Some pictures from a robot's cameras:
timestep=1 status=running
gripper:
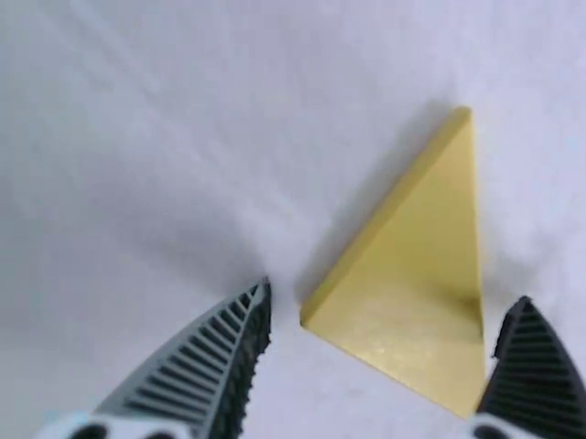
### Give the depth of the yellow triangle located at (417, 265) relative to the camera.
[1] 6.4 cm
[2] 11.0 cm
[2]

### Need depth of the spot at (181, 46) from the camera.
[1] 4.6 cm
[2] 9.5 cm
[2]

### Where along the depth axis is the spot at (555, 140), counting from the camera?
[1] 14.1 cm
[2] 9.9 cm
[2]

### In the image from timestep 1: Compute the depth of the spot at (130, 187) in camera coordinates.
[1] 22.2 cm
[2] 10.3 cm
[2]

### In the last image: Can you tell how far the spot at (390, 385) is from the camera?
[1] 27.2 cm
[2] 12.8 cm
[2]

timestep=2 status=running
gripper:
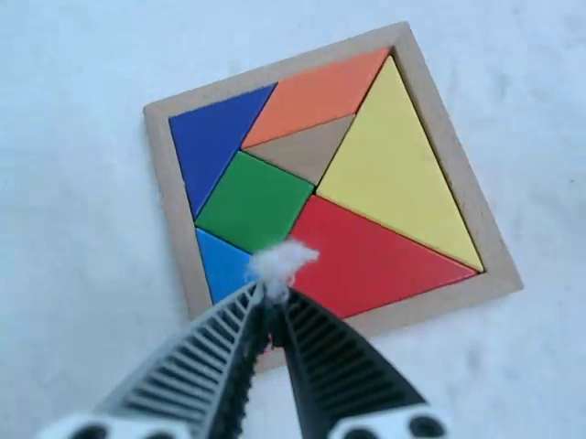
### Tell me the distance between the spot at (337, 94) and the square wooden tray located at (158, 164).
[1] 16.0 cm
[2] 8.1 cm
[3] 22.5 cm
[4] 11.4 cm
[2]

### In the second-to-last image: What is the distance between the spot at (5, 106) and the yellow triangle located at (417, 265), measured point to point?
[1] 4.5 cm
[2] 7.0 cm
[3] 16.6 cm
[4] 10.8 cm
[4]

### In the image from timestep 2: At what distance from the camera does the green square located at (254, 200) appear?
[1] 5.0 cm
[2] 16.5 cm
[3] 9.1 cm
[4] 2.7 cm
[2]

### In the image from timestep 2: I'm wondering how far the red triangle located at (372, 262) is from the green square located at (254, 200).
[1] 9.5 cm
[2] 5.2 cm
[2]

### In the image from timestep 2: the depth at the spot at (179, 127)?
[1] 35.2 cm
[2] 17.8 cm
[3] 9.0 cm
[2]

